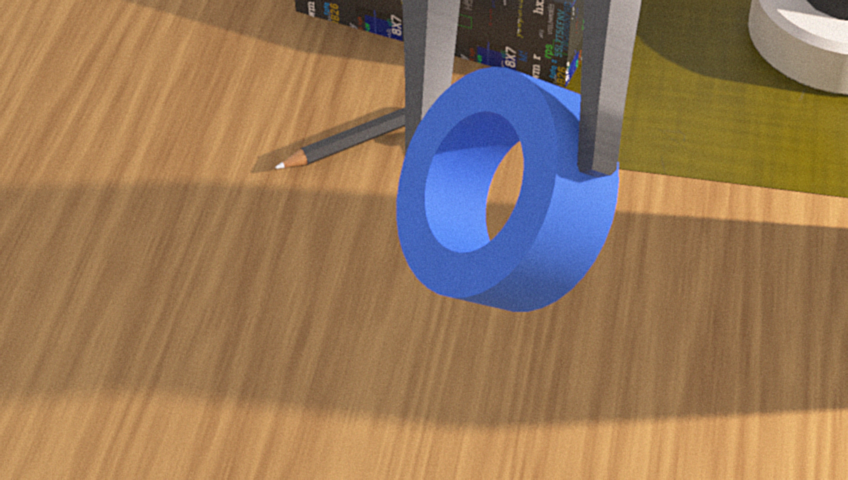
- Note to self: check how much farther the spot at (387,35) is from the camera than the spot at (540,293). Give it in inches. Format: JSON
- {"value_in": 21.1}
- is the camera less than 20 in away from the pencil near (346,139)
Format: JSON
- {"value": false}
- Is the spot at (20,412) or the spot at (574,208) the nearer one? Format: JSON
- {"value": "spot at (574,208)"}
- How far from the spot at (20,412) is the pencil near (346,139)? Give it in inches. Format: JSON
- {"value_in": 8.7}
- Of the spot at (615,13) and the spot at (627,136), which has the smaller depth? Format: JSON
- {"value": "spot at (615,13)"}
